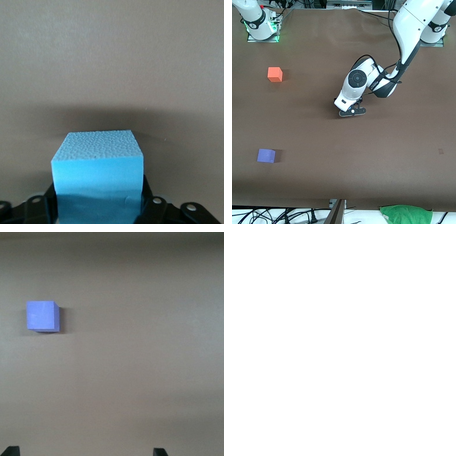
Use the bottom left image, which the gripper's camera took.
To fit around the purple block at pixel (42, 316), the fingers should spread 7.4 centimetres.
